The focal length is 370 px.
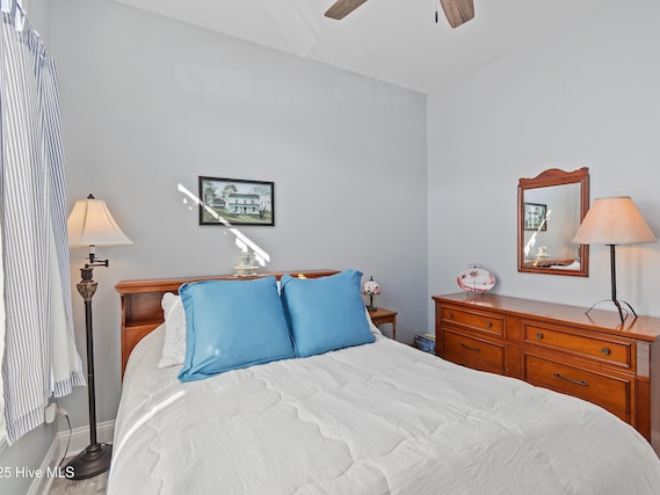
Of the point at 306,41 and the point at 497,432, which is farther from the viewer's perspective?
the point at 306,41

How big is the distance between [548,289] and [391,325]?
138 centimetres

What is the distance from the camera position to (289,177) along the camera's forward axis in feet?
10.1

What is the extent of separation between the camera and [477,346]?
2772 millimetres

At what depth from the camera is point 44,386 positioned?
1671mm

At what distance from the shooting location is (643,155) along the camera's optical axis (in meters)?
2.27

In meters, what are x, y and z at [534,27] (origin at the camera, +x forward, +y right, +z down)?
(2.69, 1.50, -1.61)

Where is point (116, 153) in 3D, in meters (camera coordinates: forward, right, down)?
(2.45, -1.38, -0.61)

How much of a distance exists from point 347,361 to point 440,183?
7.99 feet

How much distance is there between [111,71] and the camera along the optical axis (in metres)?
2.44

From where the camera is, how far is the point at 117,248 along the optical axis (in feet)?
8.09

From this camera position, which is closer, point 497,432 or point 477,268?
point 497,432

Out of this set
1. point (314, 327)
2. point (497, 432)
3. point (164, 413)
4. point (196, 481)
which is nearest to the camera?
point (196, 481)

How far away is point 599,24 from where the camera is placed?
2.46m

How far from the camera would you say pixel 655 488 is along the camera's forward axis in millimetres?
1189

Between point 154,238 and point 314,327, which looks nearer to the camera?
point 314,327

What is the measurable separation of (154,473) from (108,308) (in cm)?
171

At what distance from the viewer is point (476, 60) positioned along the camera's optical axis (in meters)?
3.17

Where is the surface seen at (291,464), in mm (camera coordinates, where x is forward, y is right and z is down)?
(1023, -104, 593)

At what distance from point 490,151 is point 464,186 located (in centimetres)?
39

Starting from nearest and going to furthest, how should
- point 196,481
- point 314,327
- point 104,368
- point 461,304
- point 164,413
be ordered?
point 196,481 → point 164,413 → point 314,327 → point 104,368 → point 461,304

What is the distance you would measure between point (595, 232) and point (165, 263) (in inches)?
108

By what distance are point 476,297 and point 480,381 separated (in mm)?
1594
